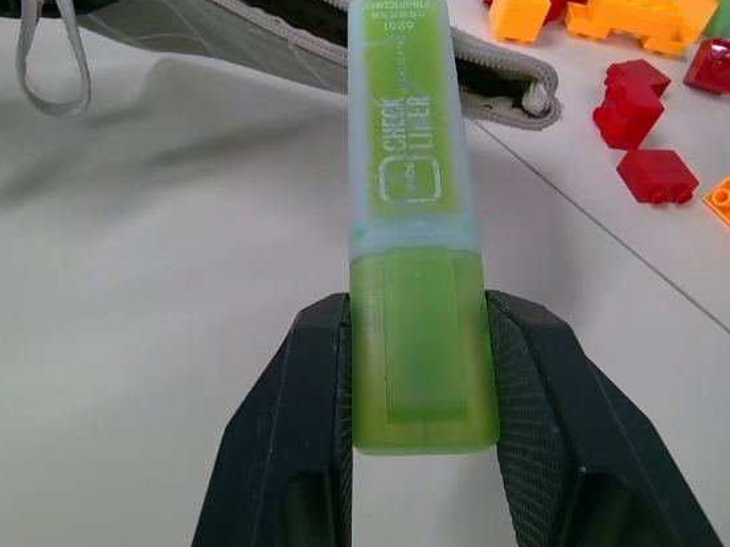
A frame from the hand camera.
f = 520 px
The point at (688, 4) is less than 0.3 m from camera, true?
1) No 2) Yes
-> 1) No
the highlighter at pixel (413, 205) or the point at (556, 254) nearer to camera
1) the point at (556, 254) 2) the highlighter at pixel (413, 205)
-> 2) the highlighter at pixel (413, 205)
If I'm looking through this camera, how far away is the point at (722, 216)?
1) 0.28 m 2) 0.73 m 3) 0.45 m
-> 1) 0.28 m
If I'm looking through this camera, how far away is the point at (523, 381)?
1) 0.28 m 2) 0.18 m 3) 0.07 m 4) 0.11 m
-> 3) 0.07 m
Tell me how far it is between the point at (688, 4) and the highlighter at pixel (413, 205).
1) 0.42 m 2) 0.30 m 3) 0.61 m 4) 0.87 m
-> 1) 0.42 m
